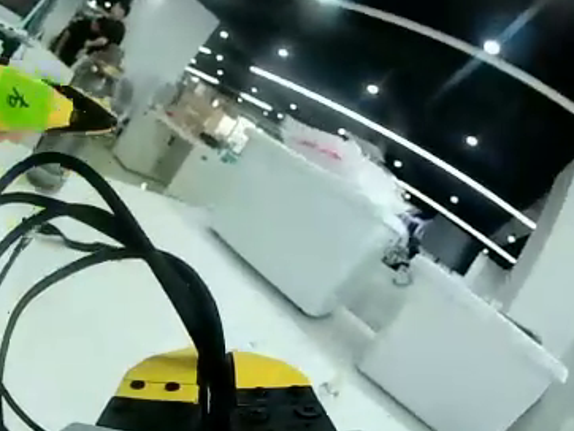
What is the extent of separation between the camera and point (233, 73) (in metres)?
5.083

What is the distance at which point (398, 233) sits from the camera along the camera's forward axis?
2.215 feet

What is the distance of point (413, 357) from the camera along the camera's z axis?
0.546 metres

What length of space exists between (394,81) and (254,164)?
3.787m

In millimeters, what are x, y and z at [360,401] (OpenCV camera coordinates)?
(131, 302, 479)

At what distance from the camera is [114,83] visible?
16.34 inches

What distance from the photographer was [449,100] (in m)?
3.491

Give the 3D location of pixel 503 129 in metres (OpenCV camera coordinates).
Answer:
(2.552, -0.903, 3.204)

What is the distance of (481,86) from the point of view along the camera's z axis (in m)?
2.881

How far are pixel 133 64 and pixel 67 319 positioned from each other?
5.033 m

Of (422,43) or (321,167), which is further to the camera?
(422,43)

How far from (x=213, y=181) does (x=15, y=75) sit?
9.630ft

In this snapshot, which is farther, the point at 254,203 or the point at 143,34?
the point at 143,34

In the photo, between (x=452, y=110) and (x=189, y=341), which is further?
(x=452, y=110)

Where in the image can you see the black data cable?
[46,282]

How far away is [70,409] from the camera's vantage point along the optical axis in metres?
0.173

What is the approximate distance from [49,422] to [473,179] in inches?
212.27

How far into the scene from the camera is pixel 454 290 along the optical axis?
1.705ft
